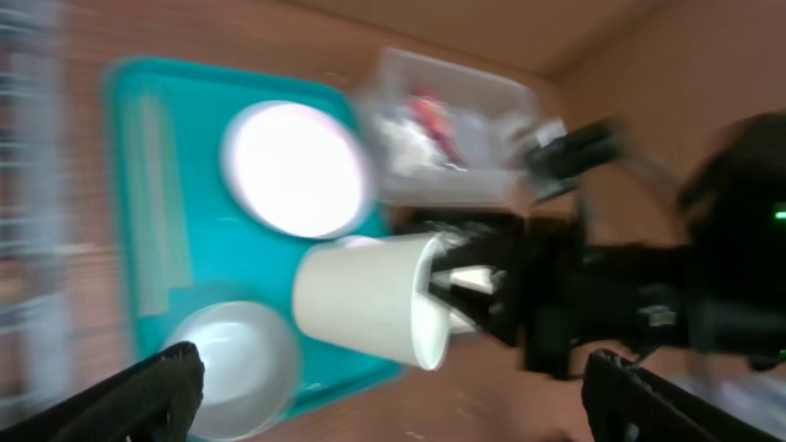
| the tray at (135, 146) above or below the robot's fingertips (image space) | above |
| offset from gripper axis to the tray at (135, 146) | left 27 centimetres, then down 4 centimetres |
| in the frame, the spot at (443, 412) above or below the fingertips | below |
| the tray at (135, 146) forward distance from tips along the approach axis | 34 centimetres |
